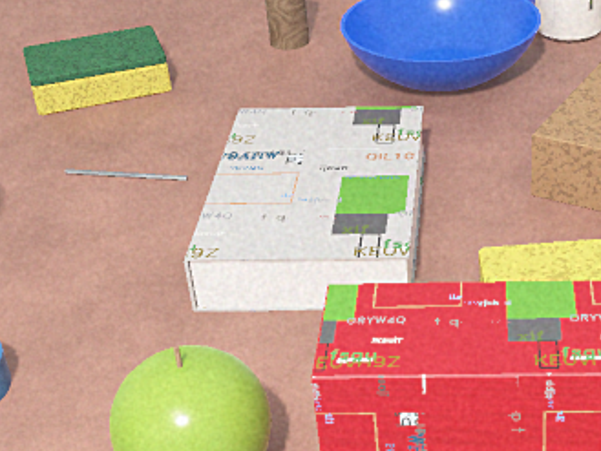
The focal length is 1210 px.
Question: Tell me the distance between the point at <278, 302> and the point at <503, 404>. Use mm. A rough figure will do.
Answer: 220

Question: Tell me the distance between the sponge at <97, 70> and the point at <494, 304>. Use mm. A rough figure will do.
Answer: 469

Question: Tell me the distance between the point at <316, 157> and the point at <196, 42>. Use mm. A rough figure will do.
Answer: 282

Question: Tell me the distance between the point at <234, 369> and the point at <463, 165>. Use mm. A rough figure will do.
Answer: 300

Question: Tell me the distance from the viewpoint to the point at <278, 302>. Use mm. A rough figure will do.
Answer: 666

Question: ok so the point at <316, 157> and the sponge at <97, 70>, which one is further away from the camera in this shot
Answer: sponge at <97, 70>

